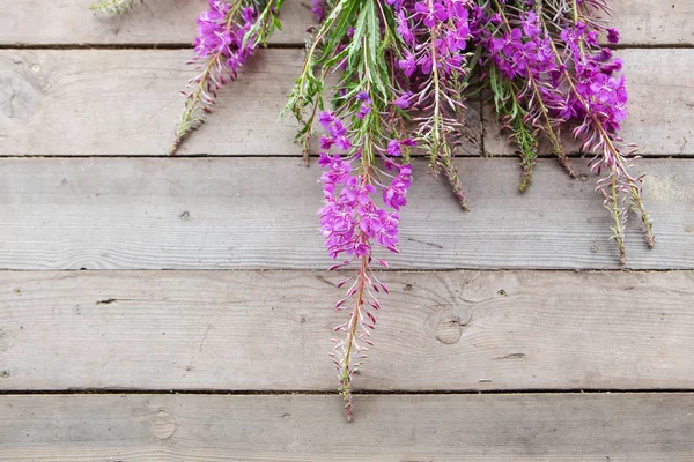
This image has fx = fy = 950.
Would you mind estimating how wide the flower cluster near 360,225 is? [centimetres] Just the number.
7.6
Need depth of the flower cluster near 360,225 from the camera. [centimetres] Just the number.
92.8
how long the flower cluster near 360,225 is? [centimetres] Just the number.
32.0
